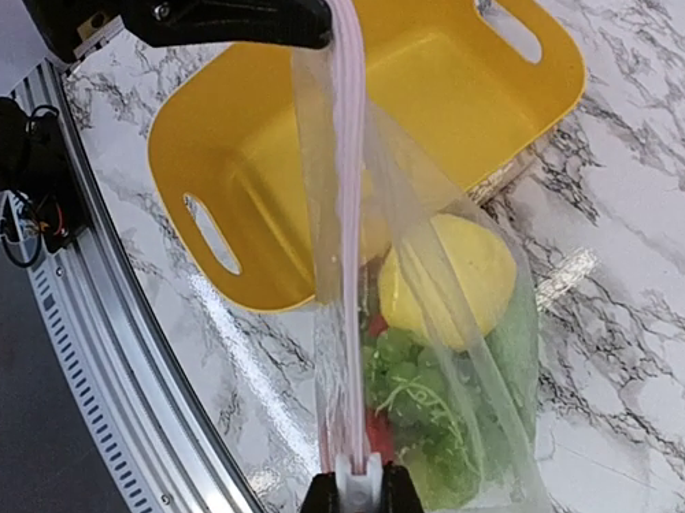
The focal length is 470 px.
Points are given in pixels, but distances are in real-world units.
Measured point to point, the point at <214, 365> and the point at <23, 334> are 26.7 cm apart.
Seen from the camera, the point at <543, 297> lies at a depth of 36.8 cm.
The direct distance between the point at <21, 249> and the point at <139, 376> works out to 24.6 cm.
The z-distance from the camera to the point at <139, 376> is 42.6 cm.
In this image, the depth of the point at <21, 249> is roughly 49.5 cm.
Comparing how far the point at <574, 282> and the point at <32, 197> are from the camera, the farther is the point at <32, 197>.
The z-distance from the camera to the point at <214, 365> is 41.1 cm.
